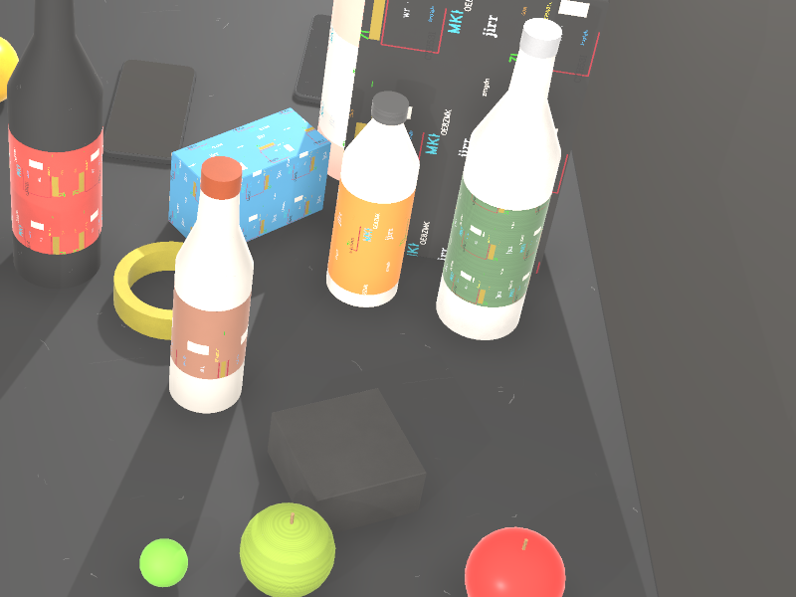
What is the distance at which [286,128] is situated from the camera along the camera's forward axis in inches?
57.76

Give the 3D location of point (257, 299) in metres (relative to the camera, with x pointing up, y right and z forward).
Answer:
(-0.001, -0.124, 1.415)

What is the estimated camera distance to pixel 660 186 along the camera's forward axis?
82.42 inches

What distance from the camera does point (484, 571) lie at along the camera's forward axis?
1160mm

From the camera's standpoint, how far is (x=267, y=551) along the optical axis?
1.147 meters

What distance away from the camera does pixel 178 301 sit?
4.077 feet

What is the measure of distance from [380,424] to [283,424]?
0.077 metres

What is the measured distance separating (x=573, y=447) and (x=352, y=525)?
212mm

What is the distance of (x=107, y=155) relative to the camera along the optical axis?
1528 mm

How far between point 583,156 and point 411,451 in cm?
136.5

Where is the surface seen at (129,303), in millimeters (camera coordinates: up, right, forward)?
(-5, -226, 1356)

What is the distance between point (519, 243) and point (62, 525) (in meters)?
0.437

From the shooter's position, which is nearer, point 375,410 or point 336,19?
point 375,410

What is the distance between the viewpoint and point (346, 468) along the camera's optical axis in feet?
4.016

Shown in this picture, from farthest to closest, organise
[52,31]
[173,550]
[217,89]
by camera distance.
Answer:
[217,89] → [52,31] → [173,550]

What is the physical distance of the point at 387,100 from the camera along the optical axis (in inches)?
51.74

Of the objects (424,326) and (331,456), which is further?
(424,326)
